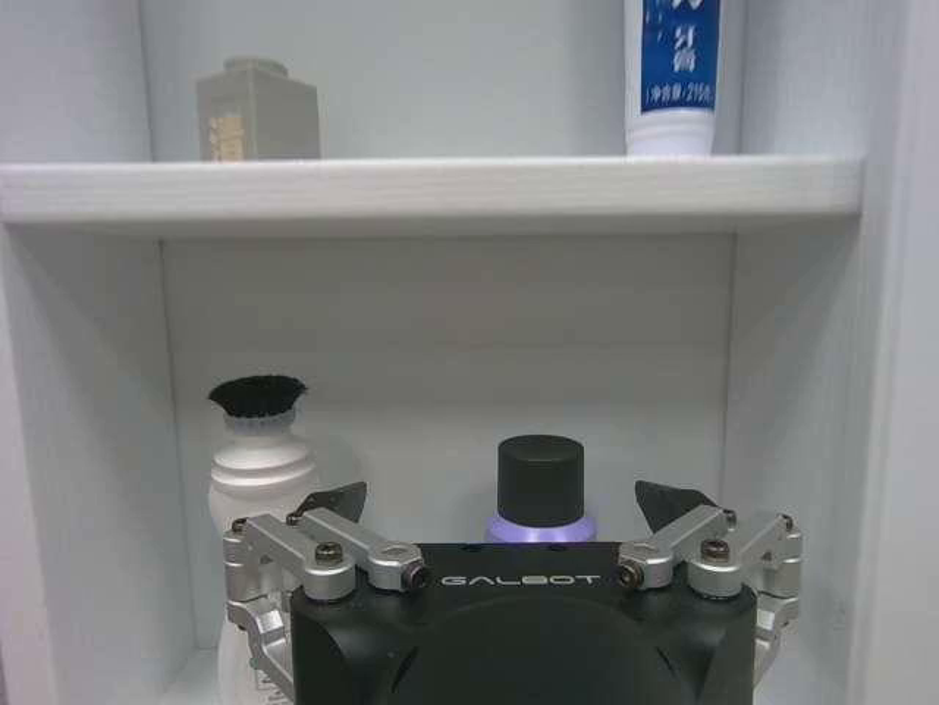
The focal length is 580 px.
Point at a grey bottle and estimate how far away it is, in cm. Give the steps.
Pixel: (260, 110)
Edge pixels: (196, 111), (318, 107)
Size in pixels = √((318 - 196)² + (111 - 107)²) = 122 px
Physical size ≈ 4.5 cm
Depth = focal length × physical size / size in pixels = 580 × 4.5 / 122 = 21.4 cm
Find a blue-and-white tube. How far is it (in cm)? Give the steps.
Pixel: (675, 75)
Edge pixels: (627, 77), (718, 77)
Size in pixels = 718 - 627 = 91 px
Physical size ≈ 3.3 cm
Depth = focal length × physical size / size in pixels = 580 × 3.3 / 91 = 21.0 cm
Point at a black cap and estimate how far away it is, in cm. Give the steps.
Pixel: (542, 489)
Edge pixels: (498, 481), (583, 481)
Size in pixels = 583 - 498 = 85 px
Physical size ≈ 3.2 cm
Depth = focal length × physical size / size in pixels = 580 × 3.2 / 85 = 21.8 cm
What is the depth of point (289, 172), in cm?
17.5
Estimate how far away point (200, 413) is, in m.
0.279
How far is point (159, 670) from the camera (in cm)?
25.6
